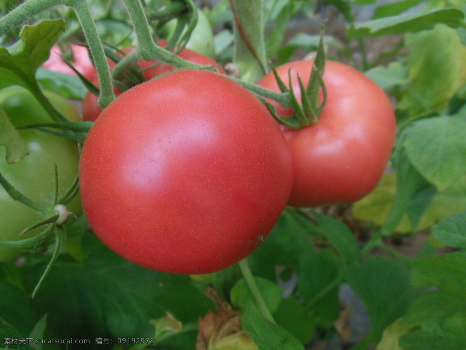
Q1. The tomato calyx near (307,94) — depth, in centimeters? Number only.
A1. 22.2

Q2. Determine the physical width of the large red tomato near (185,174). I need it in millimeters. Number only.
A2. 78

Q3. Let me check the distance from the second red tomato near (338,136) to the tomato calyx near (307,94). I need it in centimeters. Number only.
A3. 2.4

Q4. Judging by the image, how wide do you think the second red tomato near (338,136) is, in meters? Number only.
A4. 0.065

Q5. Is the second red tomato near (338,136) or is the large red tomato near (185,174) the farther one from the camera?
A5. second red tomato

